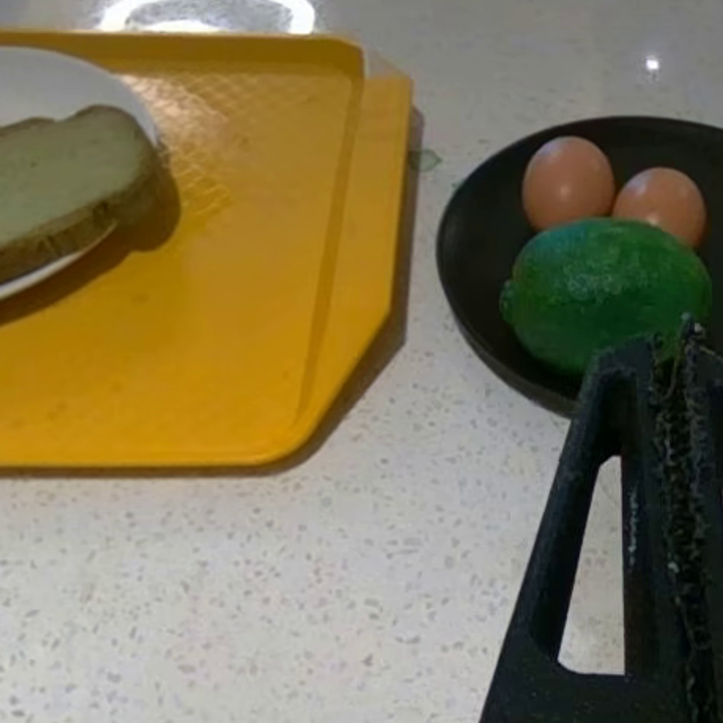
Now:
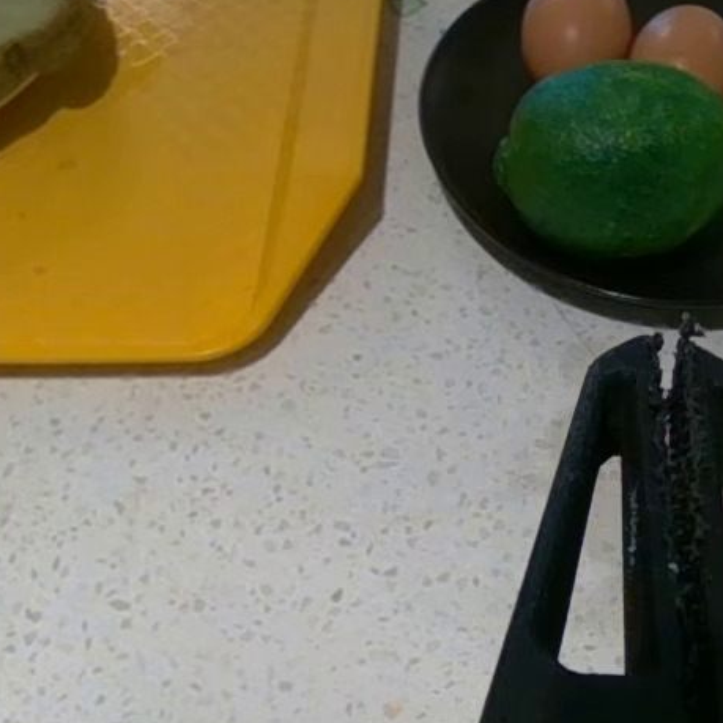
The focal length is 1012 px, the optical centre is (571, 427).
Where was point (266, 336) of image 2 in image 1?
[308, 443]
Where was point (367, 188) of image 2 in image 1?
[393, 319]
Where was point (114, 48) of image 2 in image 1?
[177, 200]
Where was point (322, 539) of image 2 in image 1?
[355, 613]
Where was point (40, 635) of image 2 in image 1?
[119, 693]
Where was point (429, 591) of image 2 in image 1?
[445, 656]
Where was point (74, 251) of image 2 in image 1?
[146, 372]
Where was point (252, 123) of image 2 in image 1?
[295, 264]
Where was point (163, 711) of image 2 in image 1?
out of view
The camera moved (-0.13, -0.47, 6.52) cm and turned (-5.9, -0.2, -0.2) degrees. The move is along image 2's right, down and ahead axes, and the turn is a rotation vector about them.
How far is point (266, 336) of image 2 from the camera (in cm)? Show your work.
Match in image 1: (308, 443)
Lens distortion: small
Without the rotation = (308, 443) rotated by (5.9, 0.2, 0.2) degrees = (311, 338)
Shift in x = 311 − 266 = 45 px
Pixels from centre = 311 − 571 = -260 px
Depth = (focal length × move right − pixels from centre × move ahead) ÷ shift = (1012 × (-0.13) − (-260) × 6.52) ÷ 45 = (-131.56 − (-1695.2)) ÷ 45 = 1563.64 ÷ 45 = 34.7 cm
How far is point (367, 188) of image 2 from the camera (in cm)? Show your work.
Match in image 1: (393, 319)
Lens distortion: small
Without the rotation = (393, 319) rotated by (5.9, 0.2, 0.2) degrees = (394, 212)
Shift in x = 394 − 367 = 27 px
Pixels from centre = 394 − 571 = -177 px
Depth = (focal length × move right − pixels from centre × move ahead) ÷ shift = (1012 × (-0.13) − (-177) × 6.52) ÷ 27 = (-131.56 − (-1154.04)) ÷ 27 = 1022.48 ÷ 27 = 37.9 cm
